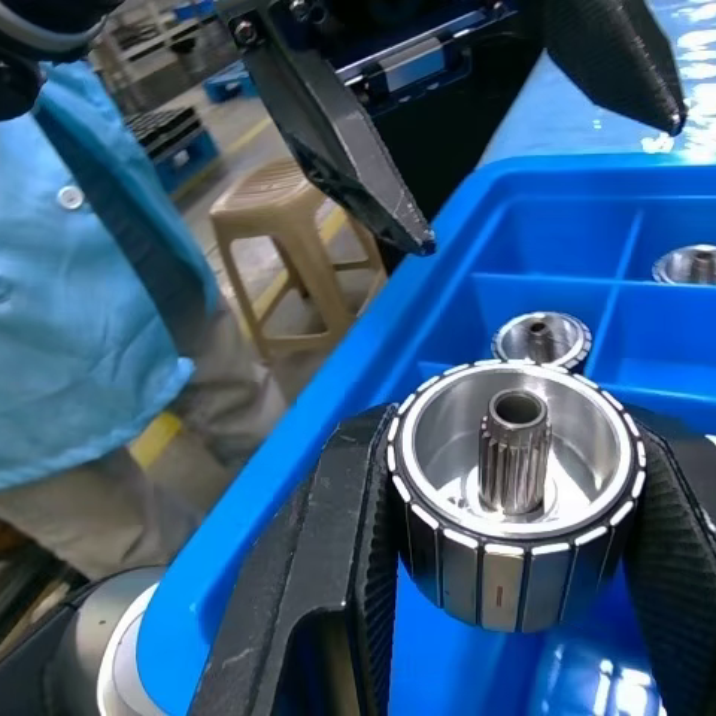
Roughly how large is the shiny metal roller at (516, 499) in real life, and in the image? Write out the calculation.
Actual span ≈ 3.8 cm
Edge pixels: (516, 361), (516, 630)
Apparent span = 630 - 361 = 269 px
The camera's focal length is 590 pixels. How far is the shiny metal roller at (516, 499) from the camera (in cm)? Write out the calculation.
Depth = focal length · actual span / apparent span = 590 · 3.8 / 269 = 8.3 cm
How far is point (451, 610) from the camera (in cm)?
8.1
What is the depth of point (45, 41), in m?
0.233
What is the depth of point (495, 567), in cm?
7.1
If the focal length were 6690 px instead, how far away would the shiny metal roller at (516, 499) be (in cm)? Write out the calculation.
Depth = focal length · actual span / apparent span = 6690 · 3.8 / 269 = 94.5 cm
